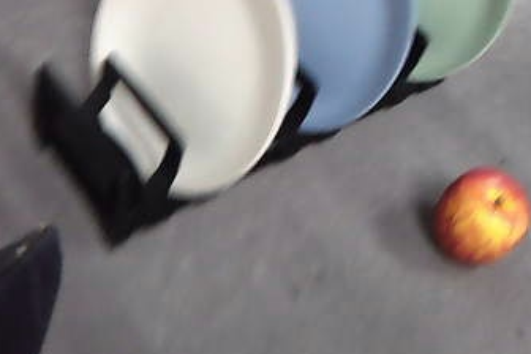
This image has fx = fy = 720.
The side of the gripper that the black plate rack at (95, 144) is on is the left.
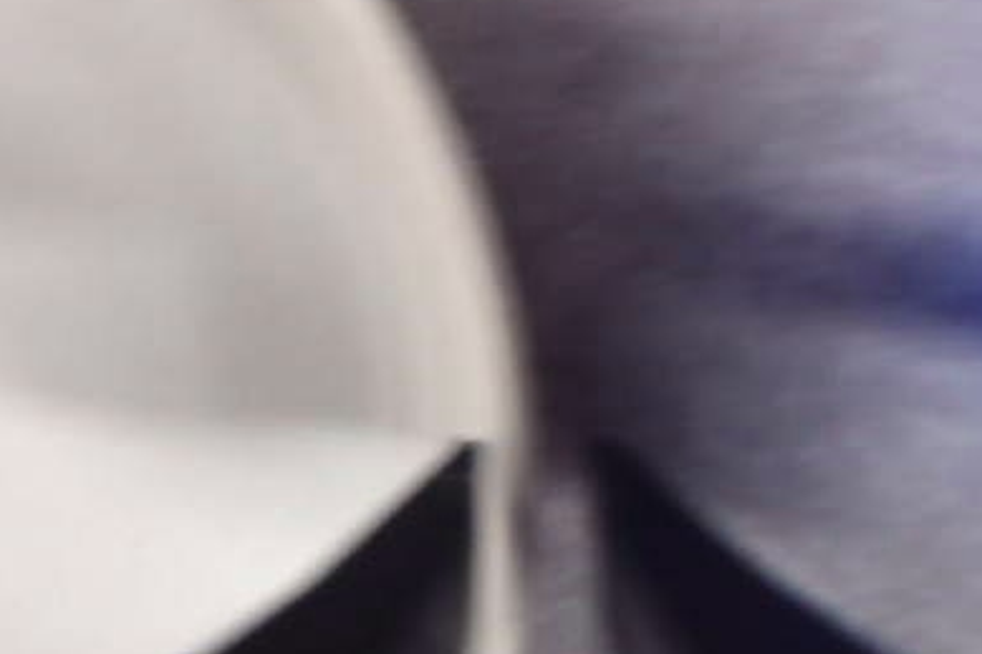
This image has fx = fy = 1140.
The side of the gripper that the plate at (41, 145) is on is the left.
